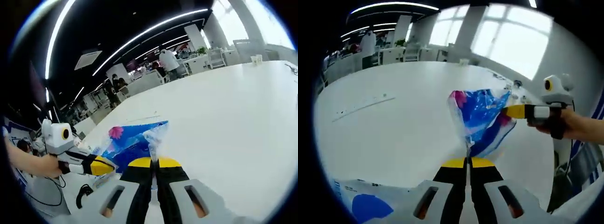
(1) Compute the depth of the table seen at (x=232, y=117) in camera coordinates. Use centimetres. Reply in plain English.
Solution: That's 22 cm.
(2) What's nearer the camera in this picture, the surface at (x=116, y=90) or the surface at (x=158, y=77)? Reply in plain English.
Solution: That would be the surface at (x=158, y=77).
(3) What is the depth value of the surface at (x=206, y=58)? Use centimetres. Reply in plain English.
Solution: The camera is 223 cm from the surface at (x=206, y=58).
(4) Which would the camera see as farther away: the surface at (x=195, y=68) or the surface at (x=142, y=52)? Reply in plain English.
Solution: The surface at (x=142, y=52) is further.
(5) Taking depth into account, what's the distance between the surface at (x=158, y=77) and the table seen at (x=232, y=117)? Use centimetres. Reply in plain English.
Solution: My estimate is 102 cm.
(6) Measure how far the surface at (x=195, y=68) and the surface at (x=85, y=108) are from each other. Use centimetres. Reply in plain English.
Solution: Looks like 555 cm.
